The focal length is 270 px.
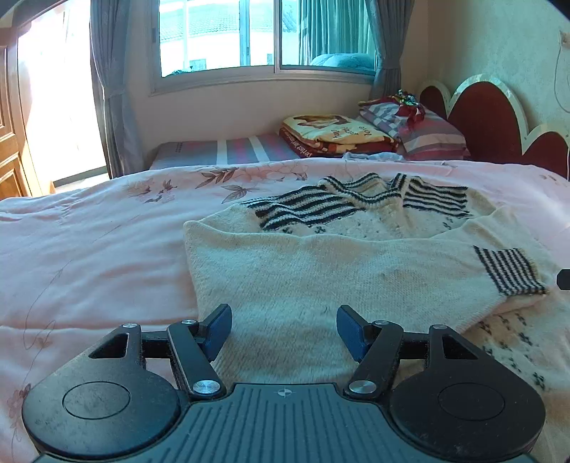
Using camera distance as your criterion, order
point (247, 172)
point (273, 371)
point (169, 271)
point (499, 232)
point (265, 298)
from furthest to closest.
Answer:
1. point (247, 172)
2. point (499, 232)
3. point (169, 271)
4. point (265, 298)
5. point (273, 371)

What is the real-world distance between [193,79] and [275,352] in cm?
190.7

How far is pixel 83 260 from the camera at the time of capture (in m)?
0.25

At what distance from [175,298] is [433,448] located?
0.714ft

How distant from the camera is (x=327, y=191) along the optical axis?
0.36 metres

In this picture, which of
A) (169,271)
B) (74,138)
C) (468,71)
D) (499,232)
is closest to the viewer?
(169,271)

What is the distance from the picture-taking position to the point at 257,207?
30.8 centimetres

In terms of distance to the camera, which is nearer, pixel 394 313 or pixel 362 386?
pixel 362 386

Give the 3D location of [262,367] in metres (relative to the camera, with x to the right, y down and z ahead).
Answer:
(-0.015, 0.077, 0.159)

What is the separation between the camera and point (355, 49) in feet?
8.31

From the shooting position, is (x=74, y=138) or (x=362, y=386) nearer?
(x=362, y=386)

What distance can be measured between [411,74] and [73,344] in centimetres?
243.1

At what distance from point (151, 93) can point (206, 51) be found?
0.50m

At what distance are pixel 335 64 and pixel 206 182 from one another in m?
2.21

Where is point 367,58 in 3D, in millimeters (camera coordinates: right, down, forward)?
(750, -1714, 1896)

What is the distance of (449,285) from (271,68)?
1.91m

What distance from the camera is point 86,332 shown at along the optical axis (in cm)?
17.5

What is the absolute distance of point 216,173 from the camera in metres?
0.40

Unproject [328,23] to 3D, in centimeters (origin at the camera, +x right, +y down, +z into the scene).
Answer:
(52.3, -271.5, 236.2)

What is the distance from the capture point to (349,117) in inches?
72.65

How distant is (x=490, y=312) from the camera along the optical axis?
0.579 ft

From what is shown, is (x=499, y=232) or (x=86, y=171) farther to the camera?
(x=86, y=171)

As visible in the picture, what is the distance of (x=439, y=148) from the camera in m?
1.27
